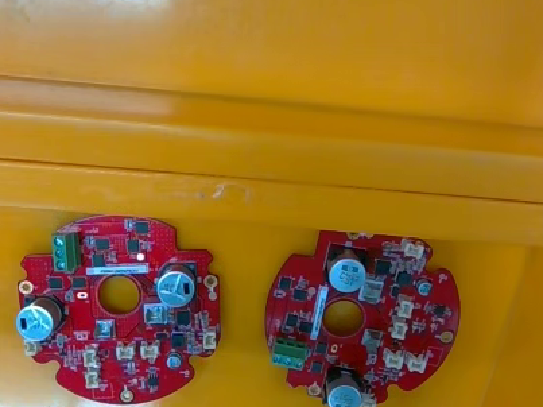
A hand reaching in from which edge of the photo is more likely to knock the round red circuit board at [151, 351], right or left?

left

Which way does the round red circuit board at [151, 351] travel if it's shoved outward, away from the photo's middle, left or right?

left

